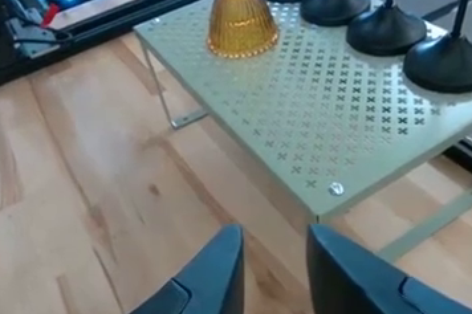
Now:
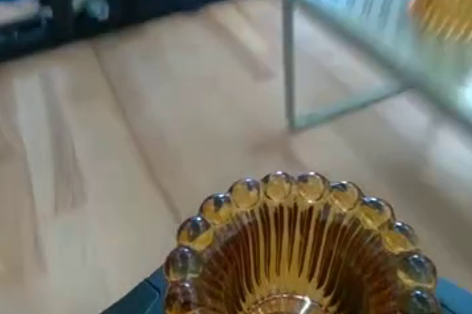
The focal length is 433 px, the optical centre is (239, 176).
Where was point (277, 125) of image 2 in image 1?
[163, 127]
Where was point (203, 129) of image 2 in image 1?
[109, 136]
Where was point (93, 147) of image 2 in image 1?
[28, 159]
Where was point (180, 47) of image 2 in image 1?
[97, 73]
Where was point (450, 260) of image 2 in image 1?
[266, 205]
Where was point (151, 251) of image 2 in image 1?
[67, 225]
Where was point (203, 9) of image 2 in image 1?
[116, 41]
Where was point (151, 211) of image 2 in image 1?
[69, 198]
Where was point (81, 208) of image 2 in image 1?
[20, 202]
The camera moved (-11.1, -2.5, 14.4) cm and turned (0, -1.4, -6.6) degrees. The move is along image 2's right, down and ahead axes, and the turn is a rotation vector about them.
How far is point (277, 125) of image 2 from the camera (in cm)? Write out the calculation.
Match in image 1: (163, 127)
Lens distortion: small
With the camera's turn undone = (163, 127) rotated by (0, 1.4, 6.6) degrees = (180, 119)
Parallax in x = 180 - 277 = -97 px
Pixels from centre = 180 - 239 = -59 px
Depth = (focal length * move right - pixels from centre * move ahead) / parallax = (433 * (-11.1) - (-59) * 14.4) / (-97) = (-4806.3 - (-849.6)) / (-97) = -3956.7 / (-97) = 40.8 cm
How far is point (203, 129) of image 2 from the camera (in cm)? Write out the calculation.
Match in image 1: (109, 136)
Lens distortion: small
With the camera's turn undone = (109, 136) rotated by (0, 1.4, 6.6) degrees = (126, 122)
Parallax in x = 126 - 203 = -77 px
Pixels from centre = 126 - 239 = -113 px
Depth = (focal length * move right - pixels from centre * move ahead) / parallax = (433 * (-11.1) - (-113) * 14.4) / (-77) = (-4806.3 - (-1627.2)) / (-77) = -3179.1 / (-77) = 41.3 cm
